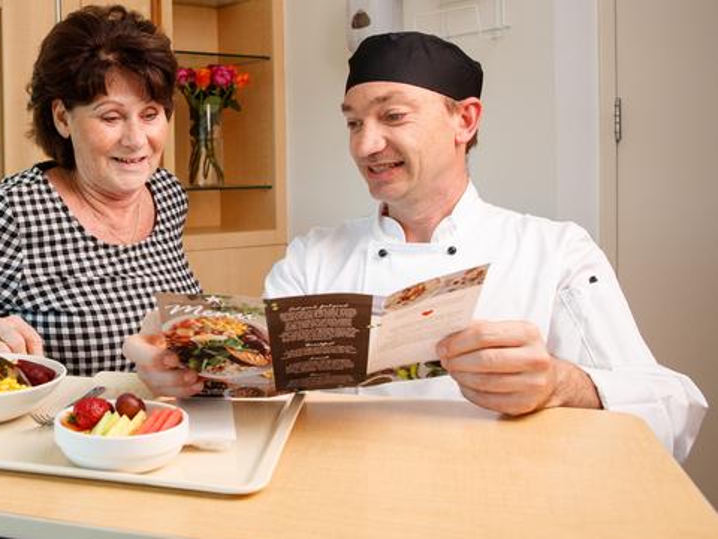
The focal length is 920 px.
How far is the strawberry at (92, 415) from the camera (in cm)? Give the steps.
Edge pixels: (72, 427), (104, 398)
Real size ≈ 4.6 cm
Apparent size = sqrt((104 - 72)^2 + (427 - 398)^2) = 43 px
Depth = focal length * real size / apparent size = 920 * 4.6 / 43 = 98.4 cm
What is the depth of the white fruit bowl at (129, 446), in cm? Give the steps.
Edge pixels: (53, 440), (189, 430)
Real size ≈ 13.8 cm
Apparent size = sqrt((189 - 53)^2 + (440 - 430)^2) = 136 px
Depth = focal length * real size / apparent size = 920 * 13.8 / 136 = 93.4 cm
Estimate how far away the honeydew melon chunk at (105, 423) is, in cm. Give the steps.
Edge pixels: (116, 411), (97, 435)
Real size ≈ 3.2 cm
Apparent size = sqrt((116 - 97)^2 + (435 - 411)^2) = 31 px
Depth = focal length * real size / apparent size = 920 * 3.2 / 31 = 95.0 cm
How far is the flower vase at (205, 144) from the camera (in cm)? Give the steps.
Edge pixels: (205, 101), (205, 187)
Real size ≈ 31.6 cm
Apparent size = 187 - 101 = 86 px
Depth = focal length * real size / apparent size = 920 * 31.6 / 86 = 338.0 cm
